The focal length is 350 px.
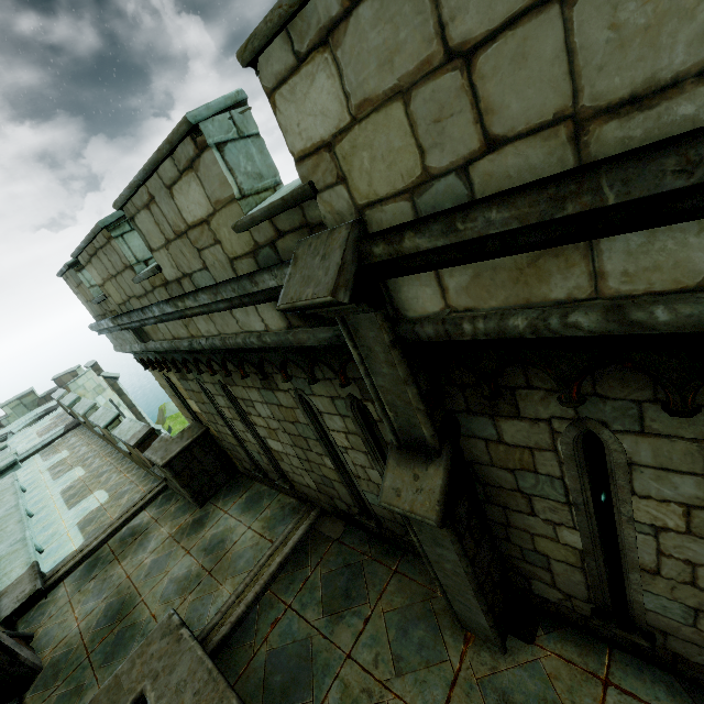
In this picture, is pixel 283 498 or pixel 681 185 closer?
pixel 681 185

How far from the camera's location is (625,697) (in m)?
3.34

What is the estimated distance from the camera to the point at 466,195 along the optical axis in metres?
1.81

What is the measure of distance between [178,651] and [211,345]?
420 centimetres

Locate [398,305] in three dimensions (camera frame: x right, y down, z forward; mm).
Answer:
(330, -330, 2486)

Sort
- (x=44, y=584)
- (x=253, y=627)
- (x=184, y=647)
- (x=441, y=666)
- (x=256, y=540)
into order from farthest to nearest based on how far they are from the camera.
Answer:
(x=44, y=584), (x=256, y=540), (x=253, y=627), (x=184, y=647), (x=441, y=666)

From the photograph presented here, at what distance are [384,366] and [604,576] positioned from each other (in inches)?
112

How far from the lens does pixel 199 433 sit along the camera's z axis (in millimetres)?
8305

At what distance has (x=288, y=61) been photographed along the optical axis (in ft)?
6.42

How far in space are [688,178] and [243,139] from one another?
296 centimetres

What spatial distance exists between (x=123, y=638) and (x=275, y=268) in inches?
287

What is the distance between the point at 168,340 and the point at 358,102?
5165 millimetres

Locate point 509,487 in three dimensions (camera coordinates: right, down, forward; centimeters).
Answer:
(145, 125, 324)

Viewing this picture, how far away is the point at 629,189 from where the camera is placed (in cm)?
132

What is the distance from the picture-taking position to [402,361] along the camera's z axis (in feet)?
8.80

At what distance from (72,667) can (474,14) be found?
9.70 metres

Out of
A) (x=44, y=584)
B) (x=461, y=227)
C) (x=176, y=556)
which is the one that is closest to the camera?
(x=461, y=227)

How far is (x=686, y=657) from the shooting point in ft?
10.2

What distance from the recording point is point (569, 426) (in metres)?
2.48

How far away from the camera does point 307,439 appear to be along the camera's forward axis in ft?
17.6

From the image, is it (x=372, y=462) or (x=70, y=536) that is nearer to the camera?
(x=372, y=462)

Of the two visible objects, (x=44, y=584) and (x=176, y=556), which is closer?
(x=176, y=556)

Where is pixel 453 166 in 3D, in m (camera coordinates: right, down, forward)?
(0.51, -0.93, 1.77)
